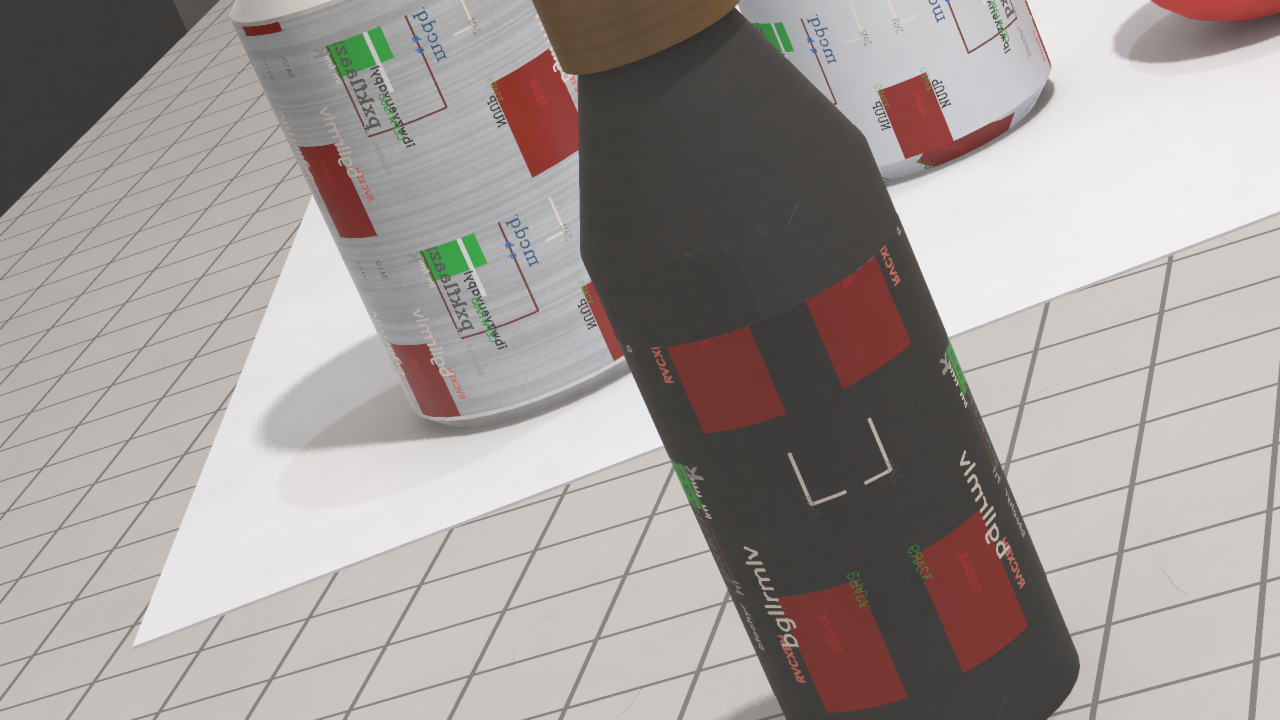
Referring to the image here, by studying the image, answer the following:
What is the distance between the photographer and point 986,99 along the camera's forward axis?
82.9 centimetres

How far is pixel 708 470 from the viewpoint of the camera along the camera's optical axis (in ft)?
1.76

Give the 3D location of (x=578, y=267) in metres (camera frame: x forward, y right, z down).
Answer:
(0.777, -0.014, -0.021)

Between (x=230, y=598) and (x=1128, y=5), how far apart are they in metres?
0.29

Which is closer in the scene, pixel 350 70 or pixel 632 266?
pixel 632 266

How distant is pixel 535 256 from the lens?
2.535 ft

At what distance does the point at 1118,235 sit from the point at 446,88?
0.491 ft

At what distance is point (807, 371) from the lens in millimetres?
523

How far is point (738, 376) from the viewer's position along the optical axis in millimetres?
524

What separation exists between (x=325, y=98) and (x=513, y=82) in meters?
0.04

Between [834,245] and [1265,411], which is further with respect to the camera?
[1265,411]

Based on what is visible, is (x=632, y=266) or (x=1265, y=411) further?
(x=1265, y=411)

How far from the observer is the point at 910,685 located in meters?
0.54

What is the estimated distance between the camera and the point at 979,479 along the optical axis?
541 mm

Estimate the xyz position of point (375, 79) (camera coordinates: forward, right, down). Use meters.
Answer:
(0.759, -0.058, -0.061)

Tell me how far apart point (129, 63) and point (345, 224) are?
91.9cm

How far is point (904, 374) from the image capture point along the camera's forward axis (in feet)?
1.74

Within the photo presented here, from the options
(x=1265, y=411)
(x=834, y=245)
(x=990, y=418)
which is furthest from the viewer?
(x=990, y=418)

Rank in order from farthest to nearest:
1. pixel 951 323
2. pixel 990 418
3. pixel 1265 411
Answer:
pixel 951 323 → pixel 990 418 → pixel 1265 411

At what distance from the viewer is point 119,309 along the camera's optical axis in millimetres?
1038

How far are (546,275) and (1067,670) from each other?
247 mm

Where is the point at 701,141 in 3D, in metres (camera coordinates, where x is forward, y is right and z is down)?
(0.517, 0.009, -0.033)

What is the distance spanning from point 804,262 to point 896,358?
2.3cm
